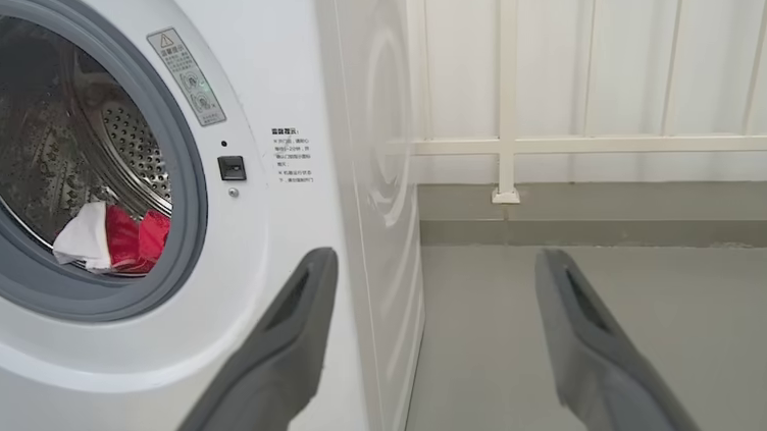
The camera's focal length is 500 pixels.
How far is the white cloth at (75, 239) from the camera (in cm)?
60.8
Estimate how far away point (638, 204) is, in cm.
135.9
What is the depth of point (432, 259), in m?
1.311
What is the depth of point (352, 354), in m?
0.497
